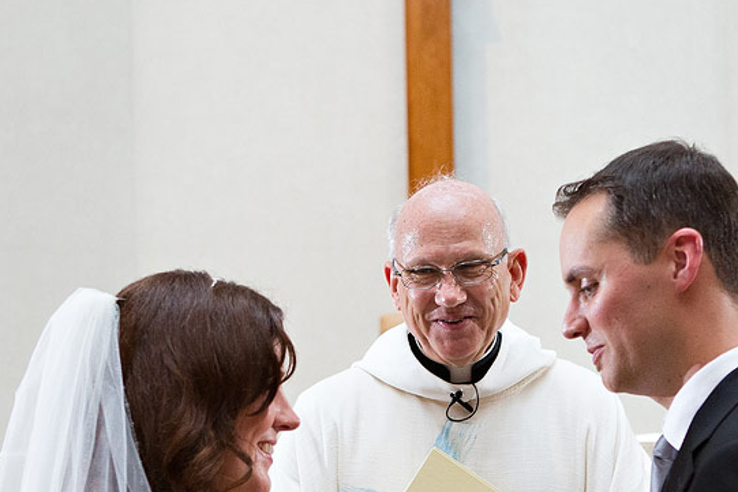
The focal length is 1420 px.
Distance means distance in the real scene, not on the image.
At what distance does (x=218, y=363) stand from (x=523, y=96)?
588 cm

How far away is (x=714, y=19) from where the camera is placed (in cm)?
780

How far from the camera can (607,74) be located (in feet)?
25.2

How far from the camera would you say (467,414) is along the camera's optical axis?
122 inches

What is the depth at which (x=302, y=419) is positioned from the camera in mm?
3163

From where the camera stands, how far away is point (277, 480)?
9.96 feet

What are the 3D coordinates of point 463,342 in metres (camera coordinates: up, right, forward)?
(-0.20, 0.20, 2.98)

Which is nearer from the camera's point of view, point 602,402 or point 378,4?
point 602,402

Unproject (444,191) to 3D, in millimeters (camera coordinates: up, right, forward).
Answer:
(111, 155, 2933)

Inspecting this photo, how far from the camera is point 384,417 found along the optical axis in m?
3.10

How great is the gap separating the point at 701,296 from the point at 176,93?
240 inches

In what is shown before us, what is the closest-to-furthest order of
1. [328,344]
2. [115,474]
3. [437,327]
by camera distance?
[115,474] < [437,327] < [328,344]

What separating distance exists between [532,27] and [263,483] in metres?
5.92

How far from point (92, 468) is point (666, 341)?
805 millimetres

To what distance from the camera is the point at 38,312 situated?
303 inches

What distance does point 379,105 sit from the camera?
7762mm

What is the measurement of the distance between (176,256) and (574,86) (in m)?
2.33

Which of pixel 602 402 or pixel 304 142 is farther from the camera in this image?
pixel 304 142

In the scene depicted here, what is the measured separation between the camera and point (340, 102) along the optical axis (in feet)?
25.4

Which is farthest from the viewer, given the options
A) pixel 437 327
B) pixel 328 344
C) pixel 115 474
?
pixel 328 344

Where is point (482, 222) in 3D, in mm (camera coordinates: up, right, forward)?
(47, 231, 2905)

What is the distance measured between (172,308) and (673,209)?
0.71 m
